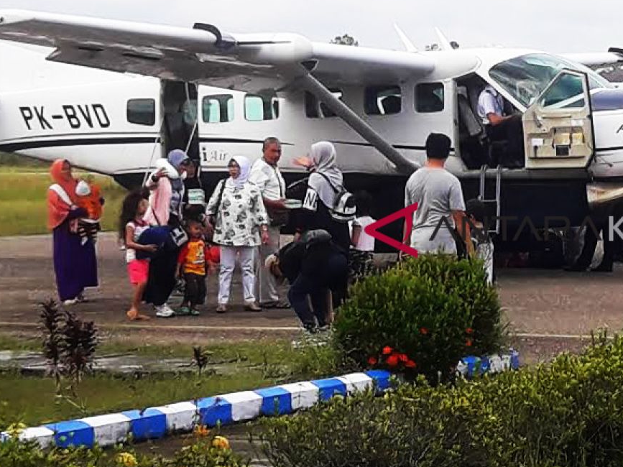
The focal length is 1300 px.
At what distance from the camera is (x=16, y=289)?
16.4 meters

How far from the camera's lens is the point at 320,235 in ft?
34.9

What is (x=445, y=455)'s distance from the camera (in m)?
5.13

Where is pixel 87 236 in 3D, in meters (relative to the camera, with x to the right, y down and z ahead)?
(-2.45, 0.03, 14.33)

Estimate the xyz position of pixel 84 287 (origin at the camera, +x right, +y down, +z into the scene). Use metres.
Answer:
(-2.51, 0.59, 14.50)

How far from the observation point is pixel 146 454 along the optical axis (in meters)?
6.76

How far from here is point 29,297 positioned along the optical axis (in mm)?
15445

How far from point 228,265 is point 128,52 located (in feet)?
11.3

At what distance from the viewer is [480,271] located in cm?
889

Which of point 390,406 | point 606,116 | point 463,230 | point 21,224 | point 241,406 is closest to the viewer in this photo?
point 390,406

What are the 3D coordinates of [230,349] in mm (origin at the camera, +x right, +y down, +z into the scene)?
(-660, 943, 10623)

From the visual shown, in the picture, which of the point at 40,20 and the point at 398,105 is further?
the point at 398,105

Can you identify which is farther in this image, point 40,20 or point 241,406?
point 40,20

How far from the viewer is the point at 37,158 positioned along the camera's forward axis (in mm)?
21046

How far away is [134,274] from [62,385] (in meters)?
4.34

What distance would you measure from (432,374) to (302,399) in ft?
3.04

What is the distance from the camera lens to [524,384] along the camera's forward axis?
20.0 feet

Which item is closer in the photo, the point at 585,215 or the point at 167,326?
the point at 167,326

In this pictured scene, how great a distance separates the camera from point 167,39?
1525cm

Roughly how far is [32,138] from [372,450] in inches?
658

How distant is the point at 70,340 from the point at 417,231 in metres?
3.48

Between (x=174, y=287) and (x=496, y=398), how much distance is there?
8117mm

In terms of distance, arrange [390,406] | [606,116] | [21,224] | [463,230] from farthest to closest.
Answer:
[21,224], [606,116], [463,230], [390,406]
